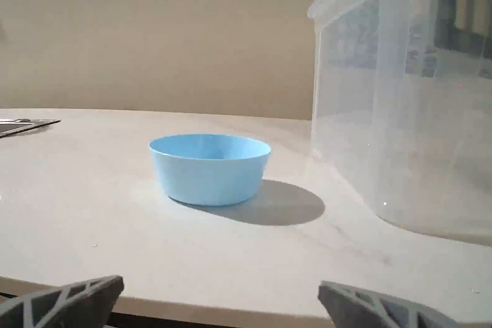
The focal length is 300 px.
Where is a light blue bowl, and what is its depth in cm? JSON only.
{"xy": [202, 169], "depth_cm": 24.6}
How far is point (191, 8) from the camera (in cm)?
101.9
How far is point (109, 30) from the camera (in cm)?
104.9
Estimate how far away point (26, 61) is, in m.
1.09
